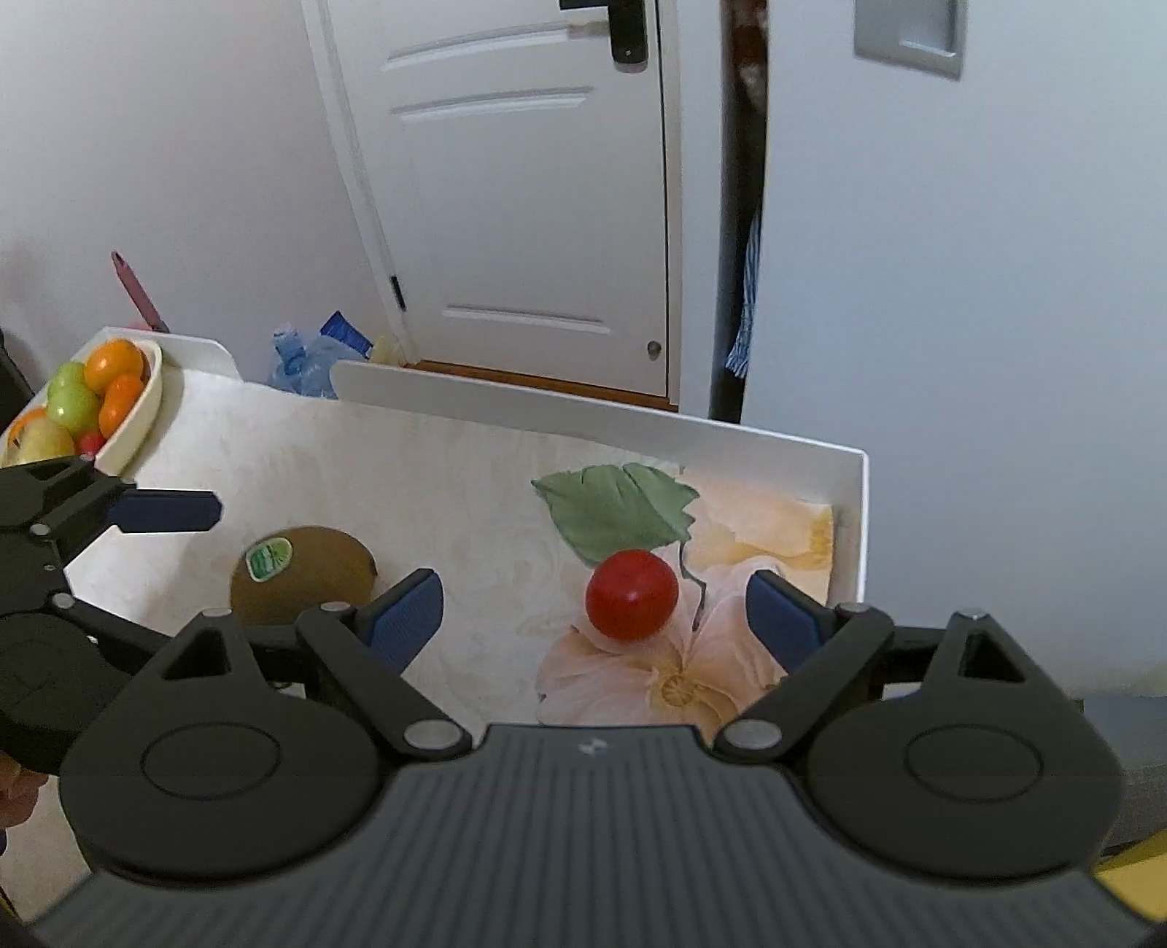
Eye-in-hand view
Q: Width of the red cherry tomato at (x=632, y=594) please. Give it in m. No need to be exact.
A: 0.03
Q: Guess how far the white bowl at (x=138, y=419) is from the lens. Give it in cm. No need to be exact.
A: 28
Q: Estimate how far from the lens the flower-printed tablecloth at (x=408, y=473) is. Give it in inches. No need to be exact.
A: 10
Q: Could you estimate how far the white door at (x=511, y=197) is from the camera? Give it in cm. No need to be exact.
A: 111
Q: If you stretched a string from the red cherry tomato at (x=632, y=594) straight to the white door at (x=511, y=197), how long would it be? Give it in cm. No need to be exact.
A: 112
